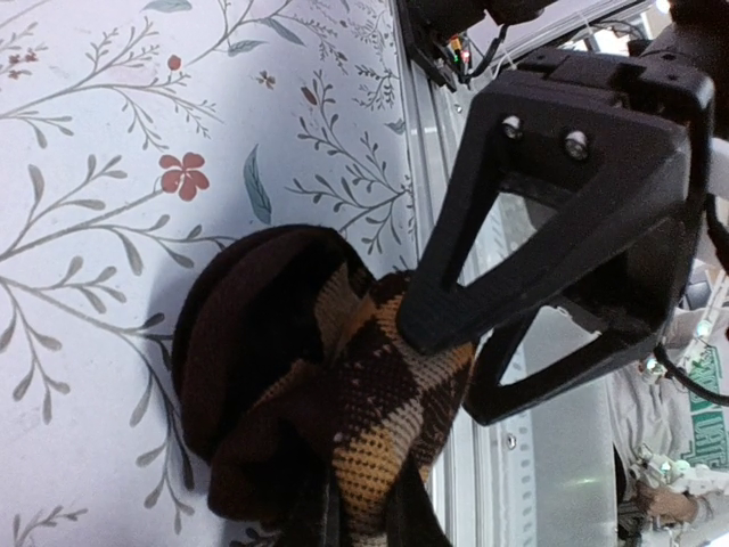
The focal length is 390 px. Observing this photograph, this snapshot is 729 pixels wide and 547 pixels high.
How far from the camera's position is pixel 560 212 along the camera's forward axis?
3.04 inches

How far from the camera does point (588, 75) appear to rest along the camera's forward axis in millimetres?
87

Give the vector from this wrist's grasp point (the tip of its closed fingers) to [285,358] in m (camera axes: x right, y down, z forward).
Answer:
(-0.020, -0.029, 0.003)

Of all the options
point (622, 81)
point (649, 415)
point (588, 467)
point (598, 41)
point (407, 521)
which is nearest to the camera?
point (407, 521)

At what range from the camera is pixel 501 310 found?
0.081m

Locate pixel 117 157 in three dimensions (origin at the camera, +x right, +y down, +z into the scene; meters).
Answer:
(-0.069, -0.031, 0.093)

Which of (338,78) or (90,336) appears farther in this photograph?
(338,78)

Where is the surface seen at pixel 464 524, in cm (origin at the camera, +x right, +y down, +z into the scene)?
(5.0, 12.3, 15.5)

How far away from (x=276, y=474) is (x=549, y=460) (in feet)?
0.852

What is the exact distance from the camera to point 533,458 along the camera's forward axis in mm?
229

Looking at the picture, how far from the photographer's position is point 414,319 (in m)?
0.092

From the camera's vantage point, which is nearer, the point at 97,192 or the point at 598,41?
the point at 97,192

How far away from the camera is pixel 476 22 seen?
0.332 metres

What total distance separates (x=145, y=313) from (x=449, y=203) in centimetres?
8.5

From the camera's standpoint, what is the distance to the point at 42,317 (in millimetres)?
68

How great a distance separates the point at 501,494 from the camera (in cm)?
18.6

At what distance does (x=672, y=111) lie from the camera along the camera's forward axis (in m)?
0.071

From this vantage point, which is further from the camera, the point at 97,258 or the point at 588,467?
the point at 588,467

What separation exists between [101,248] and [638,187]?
12.5cm

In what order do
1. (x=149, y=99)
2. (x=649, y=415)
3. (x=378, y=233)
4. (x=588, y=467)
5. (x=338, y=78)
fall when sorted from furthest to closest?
(x=649, y=415) > (x=588, y=467) > (x=338, y=78) > (x=378, y=233) > (x=149, y=99)

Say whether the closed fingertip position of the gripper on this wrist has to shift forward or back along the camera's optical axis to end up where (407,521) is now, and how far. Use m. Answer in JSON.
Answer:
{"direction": "back", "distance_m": 0.033}

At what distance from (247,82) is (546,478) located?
31.0 centimetres

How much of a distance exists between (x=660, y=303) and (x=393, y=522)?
11.5 centimetres

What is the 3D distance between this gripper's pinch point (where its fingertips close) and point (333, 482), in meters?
0.026

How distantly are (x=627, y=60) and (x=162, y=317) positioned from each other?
14.5cm

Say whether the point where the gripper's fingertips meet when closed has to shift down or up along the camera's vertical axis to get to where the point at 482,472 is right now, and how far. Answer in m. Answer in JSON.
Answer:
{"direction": "down", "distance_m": 0.055}

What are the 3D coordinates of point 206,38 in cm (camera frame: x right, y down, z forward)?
(-6.3, -9.4, 13.2)
